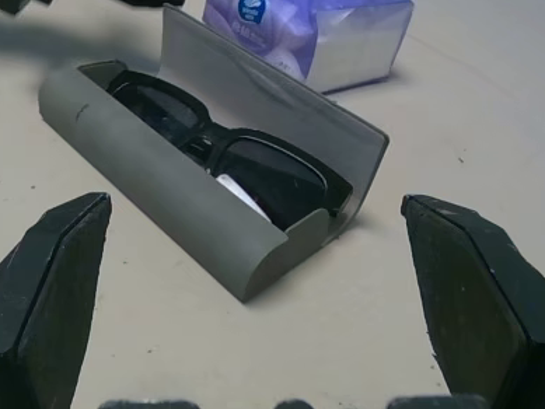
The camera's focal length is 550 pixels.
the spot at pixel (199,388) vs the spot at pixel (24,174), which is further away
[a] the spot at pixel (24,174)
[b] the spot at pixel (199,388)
[a] the spot at pixel (24,174)

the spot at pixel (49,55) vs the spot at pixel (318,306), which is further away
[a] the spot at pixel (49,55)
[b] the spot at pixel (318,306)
[a] the spot at pixel (49,55)

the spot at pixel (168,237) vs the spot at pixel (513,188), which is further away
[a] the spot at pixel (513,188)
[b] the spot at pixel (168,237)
[a] the spot at pixel (513,188)

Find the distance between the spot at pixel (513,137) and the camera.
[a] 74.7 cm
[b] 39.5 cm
[b] 39.5 cm

